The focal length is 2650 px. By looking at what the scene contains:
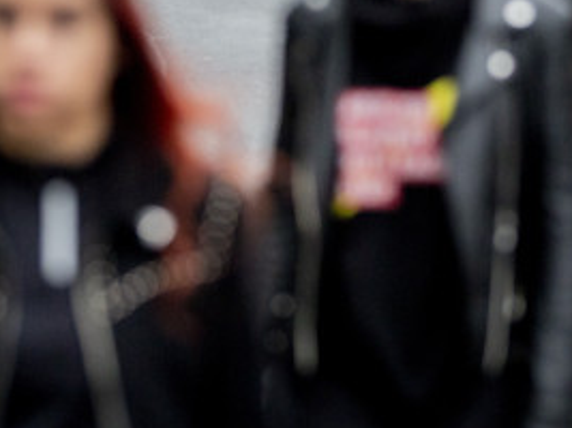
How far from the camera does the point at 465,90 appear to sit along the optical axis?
3.93 meters

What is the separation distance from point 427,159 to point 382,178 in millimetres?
72

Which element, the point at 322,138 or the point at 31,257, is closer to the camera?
the point at 31,257

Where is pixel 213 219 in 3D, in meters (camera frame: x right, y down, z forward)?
(-0.09, 0.01, 3.16)

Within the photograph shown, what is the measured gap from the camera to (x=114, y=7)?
3.06 meters

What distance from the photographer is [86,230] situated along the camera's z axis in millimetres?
3055

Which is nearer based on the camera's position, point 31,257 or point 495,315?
point 31,257

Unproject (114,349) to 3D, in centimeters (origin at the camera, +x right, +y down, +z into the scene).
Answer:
(-20, 16, 303)

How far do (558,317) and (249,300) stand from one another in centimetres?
90

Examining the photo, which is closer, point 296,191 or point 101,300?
point 101,300

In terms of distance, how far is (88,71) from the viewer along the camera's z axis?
3047 millimetres

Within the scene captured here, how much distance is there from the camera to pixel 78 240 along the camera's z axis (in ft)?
10.0

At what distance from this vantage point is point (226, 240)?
3.16 metres

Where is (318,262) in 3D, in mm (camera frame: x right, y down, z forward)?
(48, 71, 3937)

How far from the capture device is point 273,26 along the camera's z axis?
19.1 metres

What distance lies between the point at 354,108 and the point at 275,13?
16326 mm

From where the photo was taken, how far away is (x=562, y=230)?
4033 mm

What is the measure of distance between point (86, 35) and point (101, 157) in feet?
0.49

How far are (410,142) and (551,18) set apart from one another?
1.10ft

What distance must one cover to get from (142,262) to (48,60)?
0.26 m

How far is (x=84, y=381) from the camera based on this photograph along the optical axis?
3.02 metres
